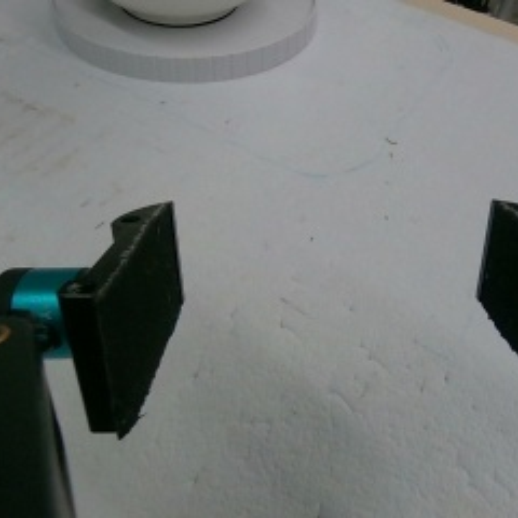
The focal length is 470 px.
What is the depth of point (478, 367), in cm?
16.5
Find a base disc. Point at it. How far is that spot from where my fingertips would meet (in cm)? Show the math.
Where the fingertips would meet: pixel (329, 285), depth ≈ 11.2 cm
Base disc: pixel (184, 48), depth ≈ 25.9 cm
Ahead = object depth − fingertip depth = 25.9 − 11.2 = 14.7 cm
Right of the fingertips ≈ -6.9 cm
Down from the fingertips ≈ -12.3 cm
Straight-line distance = √(ahead² + right² + down²) = √(14.7² + (-6.9)² + (-12.3)²) = 20.4 cm
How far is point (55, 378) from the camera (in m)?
0.149
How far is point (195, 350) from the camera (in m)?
0.162
